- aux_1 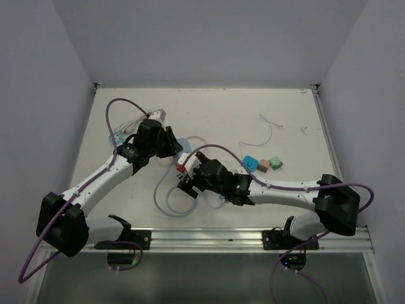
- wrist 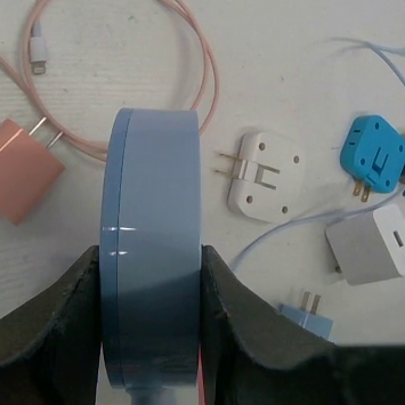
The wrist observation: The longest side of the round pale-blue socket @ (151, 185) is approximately 84 millimetres.
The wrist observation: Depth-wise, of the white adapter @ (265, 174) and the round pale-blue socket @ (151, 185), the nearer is the round pale-blue socket.
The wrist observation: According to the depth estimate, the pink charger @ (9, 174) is 231 millimetres from the camera.
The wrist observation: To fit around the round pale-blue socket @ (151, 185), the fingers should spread 26 millimetres.
